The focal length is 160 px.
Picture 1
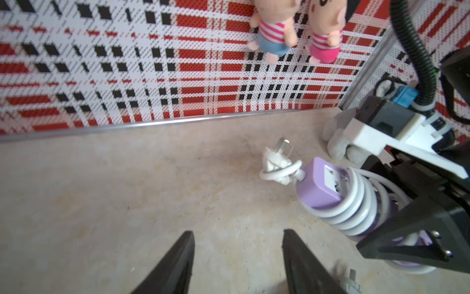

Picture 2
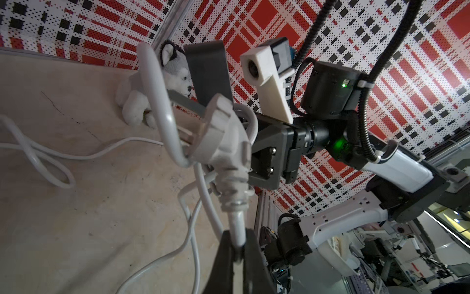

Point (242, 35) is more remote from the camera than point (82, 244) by 0.38 meters.
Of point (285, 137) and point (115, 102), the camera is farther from point (115, 102).
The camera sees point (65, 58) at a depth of 0.47 meters.
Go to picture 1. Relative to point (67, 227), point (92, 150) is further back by 0.10 meters.
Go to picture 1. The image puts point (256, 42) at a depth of 0.41 meters.
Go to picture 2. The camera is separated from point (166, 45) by 0.39 meters.
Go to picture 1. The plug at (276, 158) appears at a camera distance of 0.18 meters.
